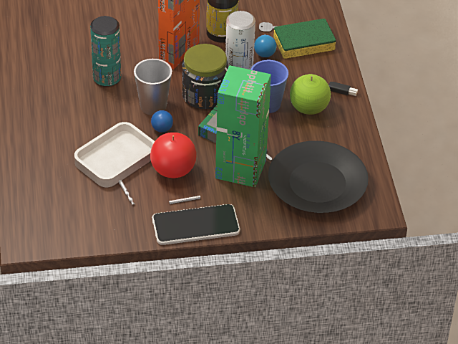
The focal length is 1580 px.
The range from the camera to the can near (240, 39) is 2.89 meters.
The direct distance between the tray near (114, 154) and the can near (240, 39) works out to 0.32 meters.
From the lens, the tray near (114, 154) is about 2.82 meters away.
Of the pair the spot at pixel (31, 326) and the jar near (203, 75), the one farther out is the jar near (203, 75).
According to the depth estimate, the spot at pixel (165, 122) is 2.84 meters from the camera.
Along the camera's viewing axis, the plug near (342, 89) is 2.94 meters out.
